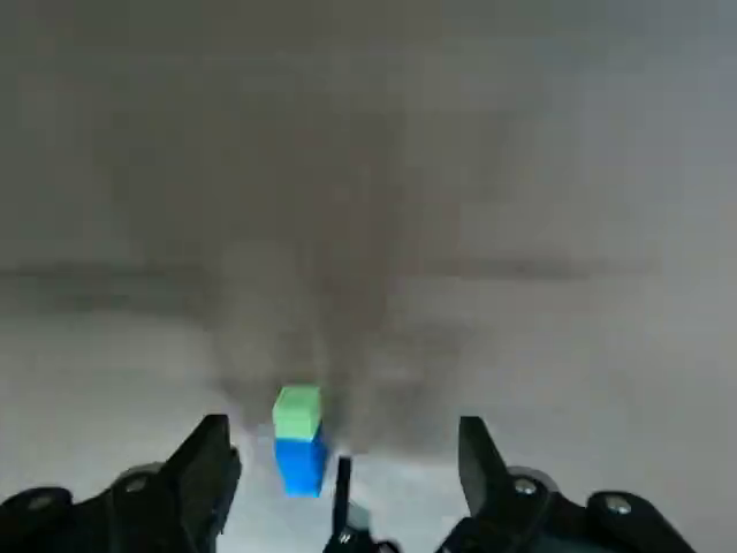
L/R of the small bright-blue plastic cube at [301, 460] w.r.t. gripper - left
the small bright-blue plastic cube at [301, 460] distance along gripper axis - 7.4 cm
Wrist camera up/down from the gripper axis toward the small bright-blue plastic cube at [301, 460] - down
